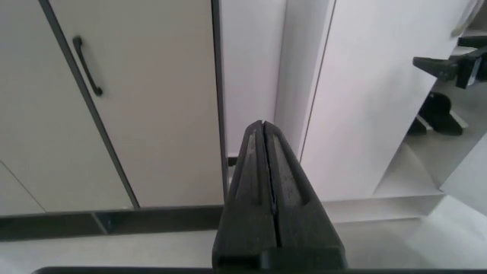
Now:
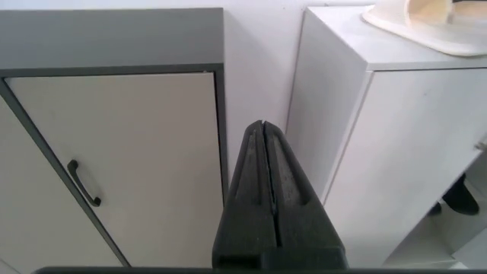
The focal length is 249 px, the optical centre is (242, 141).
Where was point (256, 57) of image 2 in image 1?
out of view
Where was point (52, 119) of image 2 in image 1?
out of view
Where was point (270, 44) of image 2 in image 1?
out of view
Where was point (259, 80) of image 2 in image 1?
out of view
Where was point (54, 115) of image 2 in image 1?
out of view
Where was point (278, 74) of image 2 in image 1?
out of view
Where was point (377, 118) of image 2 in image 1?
out of view
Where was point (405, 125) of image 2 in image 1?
out of view
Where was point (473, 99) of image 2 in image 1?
out of view
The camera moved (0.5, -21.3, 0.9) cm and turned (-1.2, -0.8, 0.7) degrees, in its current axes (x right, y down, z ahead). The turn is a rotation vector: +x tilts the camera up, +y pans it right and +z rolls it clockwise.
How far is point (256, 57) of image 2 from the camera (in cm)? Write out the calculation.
Match in image 1: out of view, so can't triangulate
Depth by eye ≈ 49.2 cm
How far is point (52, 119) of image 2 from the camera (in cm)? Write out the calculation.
Match in image 1: out of view, so can't triangulate
Depth by eye ≈ 29.9 cm
